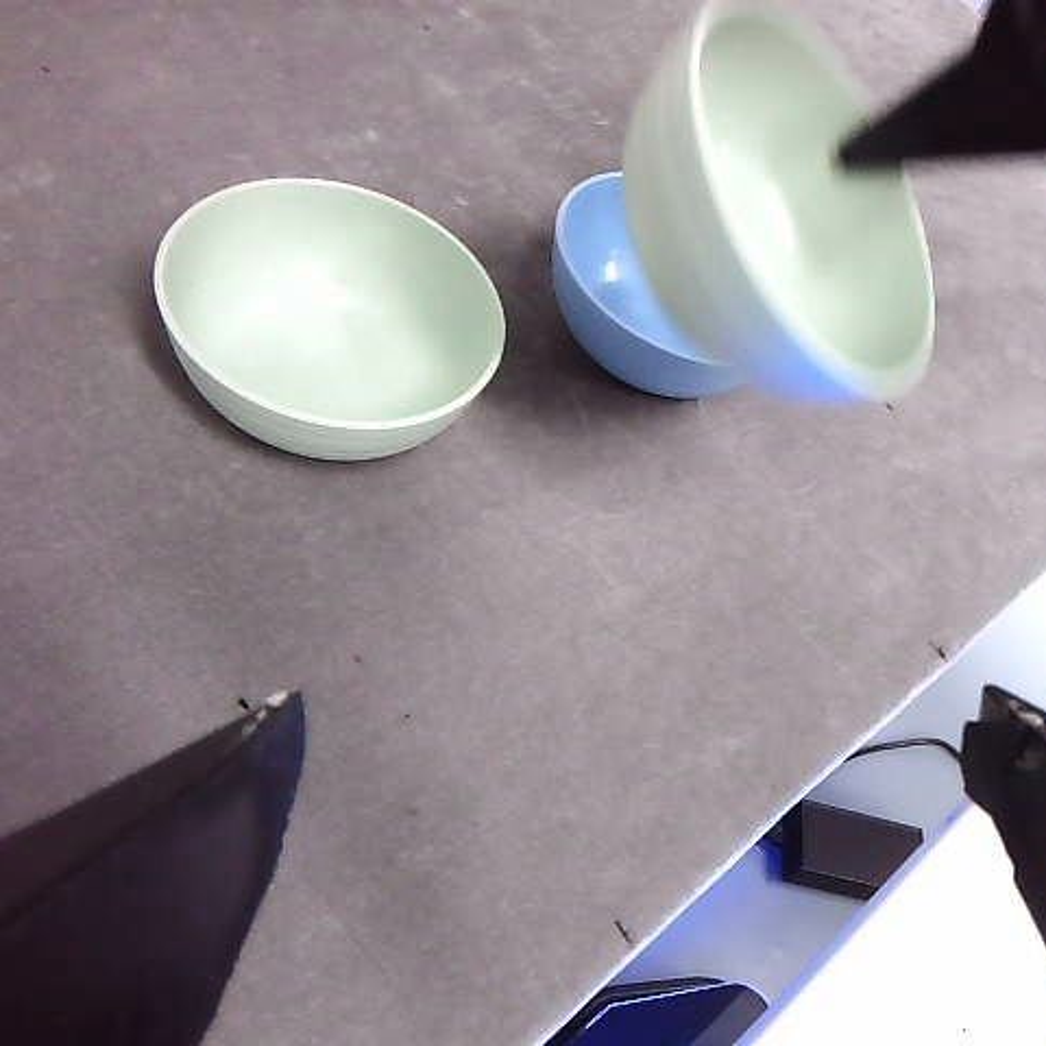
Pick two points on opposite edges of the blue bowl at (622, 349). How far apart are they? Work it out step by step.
Physical size ≈ 11.6 cm
Opposite edges: (564, 200), (684, 398)
Apparent size = √((684 - 564)² + (398 - 200)²) = 232 px
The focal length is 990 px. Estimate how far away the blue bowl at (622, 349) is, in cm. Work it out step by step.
Distance = focal length × physical size / apparent size = 990 × 11.6 / 232 = 49.5 cm
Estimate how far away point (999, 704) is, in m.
0.126
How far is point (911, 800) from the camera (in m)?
1.388
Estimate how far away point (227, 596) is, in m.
0.376
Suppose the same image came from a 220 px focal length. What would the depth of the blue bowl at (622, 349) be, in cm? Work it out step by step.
Distance = focal length × physical size / apparent size = 220 × 11.6 / 232 = 11.0 cm
